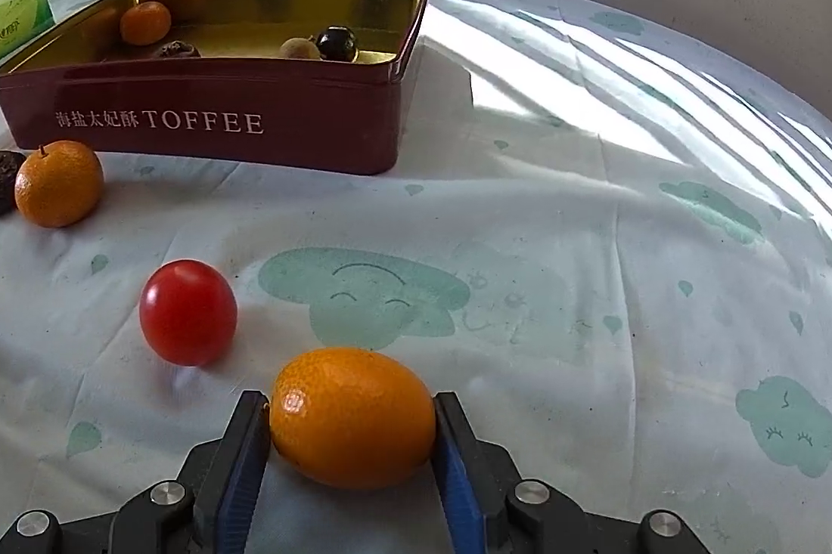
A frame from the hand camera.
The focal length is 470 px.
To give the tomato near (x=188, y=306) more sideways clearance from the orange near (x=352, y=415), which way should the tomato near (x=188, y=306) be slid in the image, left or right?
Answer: left
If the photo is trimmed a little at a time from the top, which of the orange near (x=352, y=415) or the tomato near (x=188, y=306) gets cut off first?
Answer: the tomato
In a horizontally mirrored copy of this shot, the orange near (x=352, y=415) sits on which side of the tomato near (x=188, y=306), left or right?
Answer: left
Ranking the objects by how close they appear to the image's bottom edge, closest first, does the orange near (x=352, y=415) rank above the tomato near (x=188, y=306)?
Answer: yes
